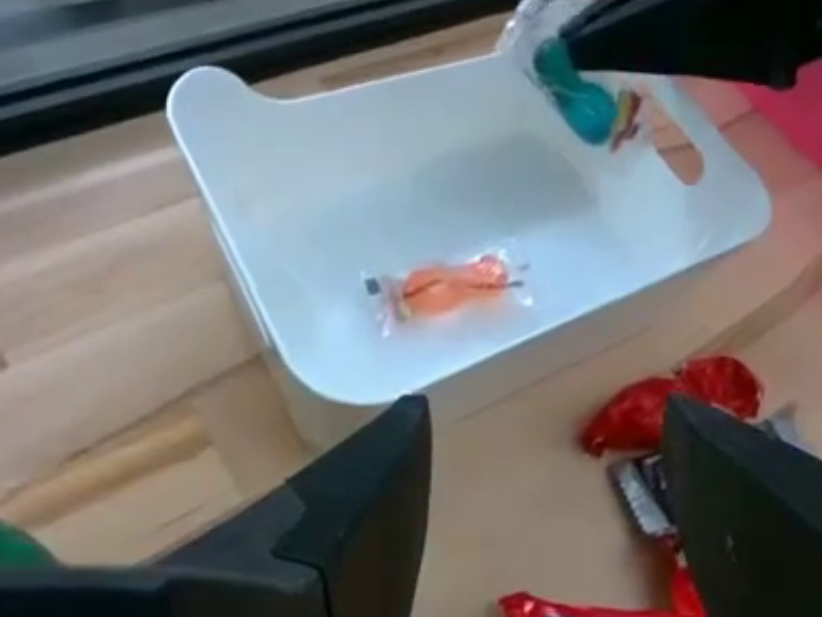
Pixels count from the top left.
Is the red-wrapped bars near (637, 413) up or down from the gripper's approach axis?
down
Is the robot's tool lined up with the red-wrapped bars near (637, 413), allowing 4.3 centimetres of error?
no
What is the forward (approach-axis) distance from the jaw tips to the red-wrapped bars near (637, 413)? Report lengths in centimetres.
14.4 centimetres
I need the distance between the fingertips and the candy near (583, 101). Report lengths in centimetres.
18.7 centimetres
